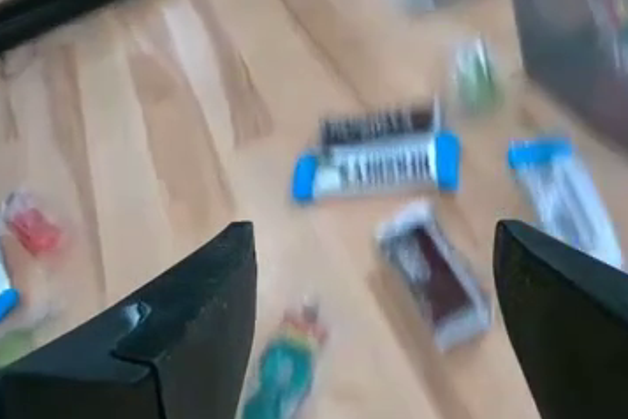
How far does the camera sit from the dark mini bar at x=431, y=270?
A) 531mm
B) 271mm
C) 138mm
B
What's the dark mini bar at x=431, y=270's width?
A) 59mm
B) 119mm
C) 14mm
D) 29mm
D
